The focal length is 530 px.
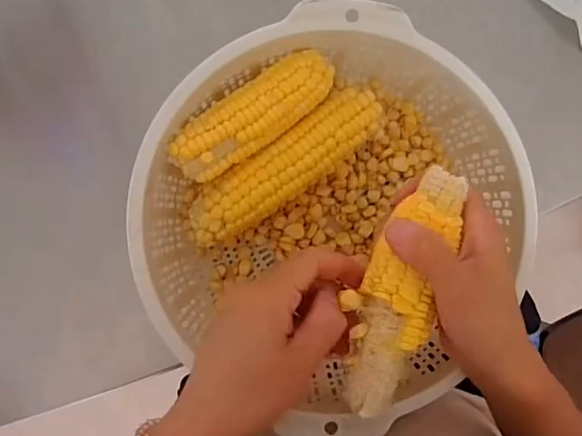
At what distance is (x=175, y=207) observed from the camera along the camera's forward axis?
1.177 feet

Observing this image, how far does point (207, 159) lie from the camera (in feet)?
1.021

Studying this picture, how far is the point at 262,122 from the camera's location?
1.028 feet

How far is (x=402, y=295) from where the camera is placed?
0.871 ft

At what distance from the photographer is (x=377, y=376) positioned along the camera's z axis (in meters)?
0.275

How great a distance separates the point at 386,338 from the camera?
10.79 inches

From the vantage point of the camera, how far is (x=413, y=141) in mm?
377

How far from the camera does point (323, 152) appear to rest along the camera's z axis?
33.4cm
